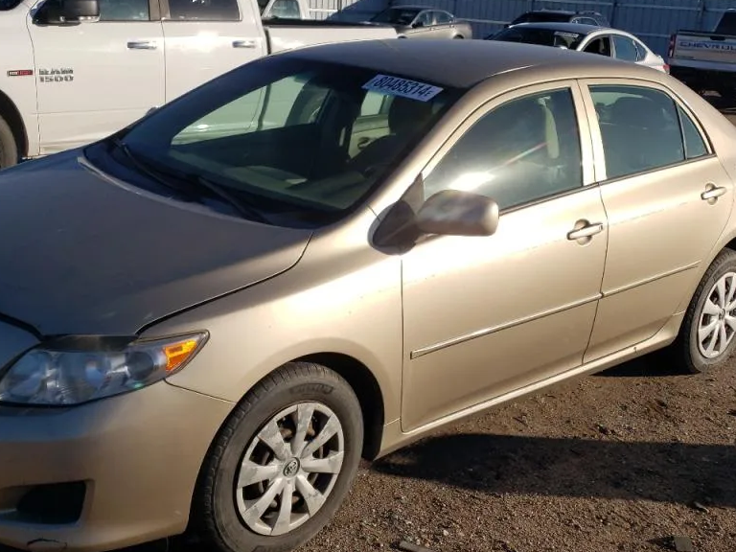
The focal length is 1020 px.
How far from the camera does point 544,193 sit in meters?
4.31

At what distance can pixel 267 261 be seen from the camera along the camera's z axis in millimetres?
3365

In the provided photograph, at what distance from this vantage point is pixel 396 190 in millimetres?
3775

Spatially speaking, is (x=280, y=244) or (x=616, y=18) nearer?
(x=280, y=244)

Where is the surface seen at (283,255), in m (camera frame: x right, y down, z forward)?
(-0.28, -0.07, 3.41)

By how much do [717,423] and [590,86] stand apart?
1.76m

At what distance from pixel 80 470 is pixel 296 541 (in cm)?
90

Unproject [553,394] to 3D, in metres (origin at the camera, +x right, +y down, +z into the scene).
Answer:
(0.95, 0.61, 5.21)

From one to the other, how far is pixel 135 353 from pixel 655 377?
341 cm

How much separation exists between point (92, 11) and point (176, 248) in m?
4.63

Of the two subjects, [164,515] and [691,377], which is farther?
[691,377]

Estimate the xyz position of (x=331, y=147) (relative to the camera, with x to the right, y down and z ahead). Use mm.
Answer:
(-152, -526, 4180)

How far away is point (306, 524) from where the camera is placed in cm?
353

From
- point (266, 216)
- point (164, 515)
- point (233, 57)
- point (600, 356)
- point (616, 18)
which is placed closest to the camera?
point (164, 515)

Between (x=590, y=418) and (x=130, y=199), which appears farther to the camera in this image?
(x=590, y=418)

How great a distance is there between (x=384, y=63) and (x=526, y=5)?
31.8 metres

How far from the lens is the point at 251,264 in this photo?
3328mm

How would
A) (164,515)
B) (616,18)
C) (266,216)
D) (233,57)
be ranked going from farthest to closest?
(616,18) > (233,57) > (266,216) > (164,515)

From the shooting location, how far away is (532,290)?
13.7 feet

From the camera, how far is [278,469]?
11.1ft

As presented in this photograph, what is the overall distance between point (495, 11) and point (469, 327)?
32.5 metres

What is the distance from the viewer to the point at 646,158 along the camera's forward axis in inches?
193

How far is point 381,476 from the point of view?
13.7 feet
